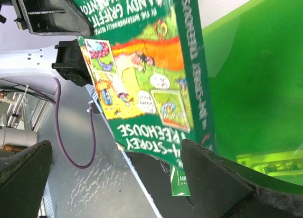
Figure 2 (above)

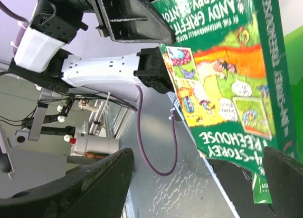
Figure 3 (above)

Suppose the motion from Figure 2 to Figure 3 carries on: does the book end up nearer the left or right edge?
right

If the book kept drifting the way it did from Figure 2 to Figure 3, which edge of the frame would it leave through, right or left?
right

